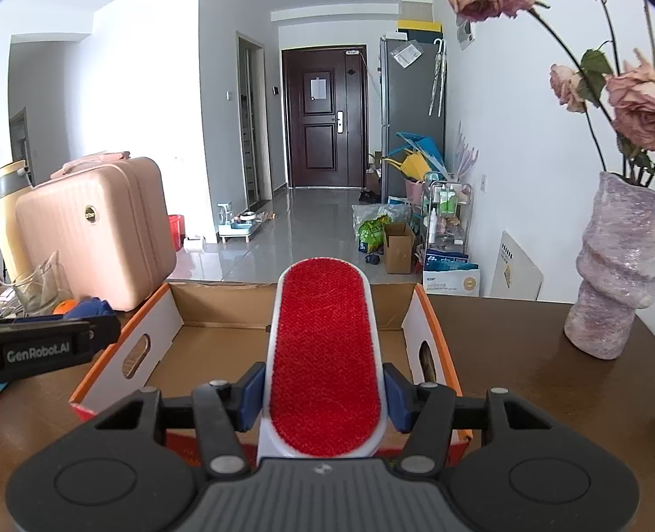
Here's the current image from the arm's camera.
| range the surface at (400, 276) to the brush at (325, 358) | 2091 millimetres |
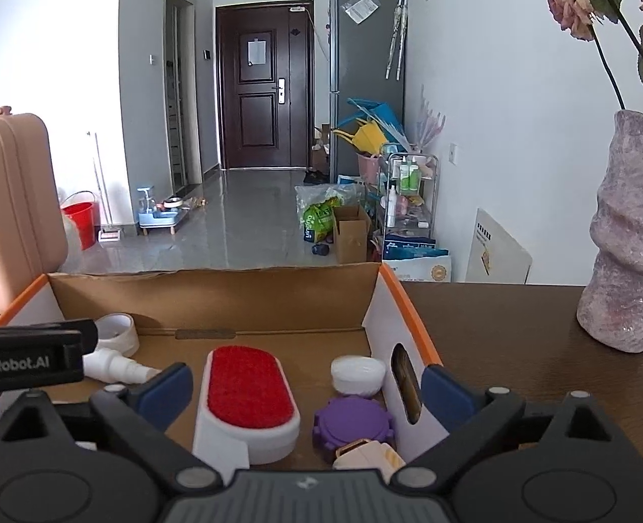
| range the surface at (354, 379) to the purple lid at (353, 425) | 45 millimetres |
